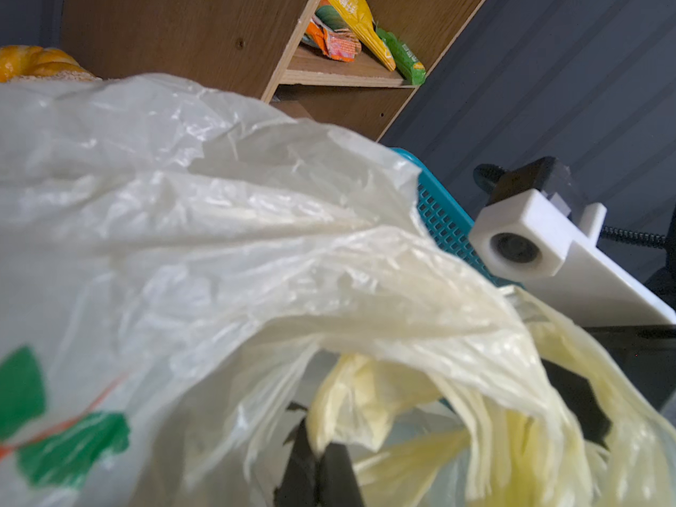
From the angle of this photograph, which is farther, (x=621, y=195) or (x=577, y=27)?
(x=621, y=195)

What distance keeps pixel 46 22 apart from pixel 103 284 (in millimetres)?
447

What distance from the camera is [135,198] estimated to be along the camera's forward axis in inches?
2.59

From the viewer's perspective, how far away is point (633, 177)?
0.52 metres

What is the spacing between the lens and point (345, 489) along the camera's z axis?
0.07 meters

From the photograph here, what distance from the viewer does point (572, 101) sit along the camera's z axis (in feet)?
1.67

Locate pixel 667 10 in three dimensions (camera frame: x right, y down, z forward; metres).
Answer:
(0.391, -0.272, 0.438)

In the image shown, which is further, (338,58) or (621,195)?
(621,195)

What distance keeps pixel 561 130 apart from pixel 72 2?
0.62 meters

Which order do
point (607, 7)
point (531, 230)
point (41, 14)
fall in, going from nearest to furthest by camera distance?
point (531, 230)
point (41, 14)
point (607, 7)

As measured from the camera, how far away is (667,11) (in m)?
0.44

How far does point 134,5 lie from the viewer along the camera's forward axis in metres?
0.29

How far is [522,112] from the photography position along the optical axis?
53.8 centimetres

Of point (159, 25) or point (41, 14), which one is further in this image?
point (41, 14)

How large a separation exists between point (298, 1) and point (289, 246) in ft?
0.67

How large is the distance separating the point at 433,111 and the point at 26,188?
0.60 meters

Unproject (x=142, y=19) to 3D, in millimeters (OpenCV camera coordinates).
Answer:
(-169, -188, 288)

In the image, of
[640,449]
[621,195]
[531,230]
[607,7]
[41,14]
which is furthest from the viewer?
[621,195]

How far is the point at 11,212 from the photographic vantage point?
0.188 ft

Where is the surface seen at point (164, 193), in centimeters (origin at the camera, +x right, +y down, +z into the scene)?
(-3.4, -1.1, 6.8)

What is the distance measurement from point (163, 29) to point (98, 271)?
0.30m

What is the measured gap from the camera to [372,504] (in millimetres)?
99

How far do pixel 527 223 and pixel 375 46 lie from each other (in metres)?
0.33
